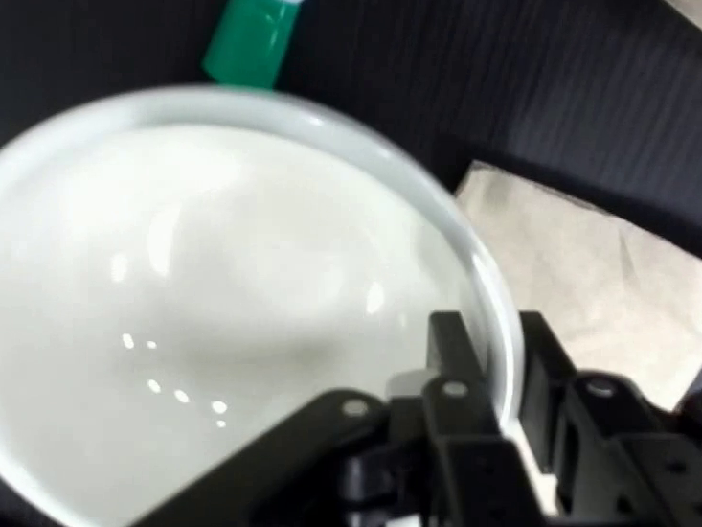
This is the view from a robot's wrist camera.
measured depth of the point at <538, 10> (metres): 0.179
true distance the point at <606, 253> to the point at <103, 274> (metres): 0.142
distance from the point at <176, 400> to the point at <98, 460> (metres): 0.026
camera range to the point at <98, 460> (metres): 0.180
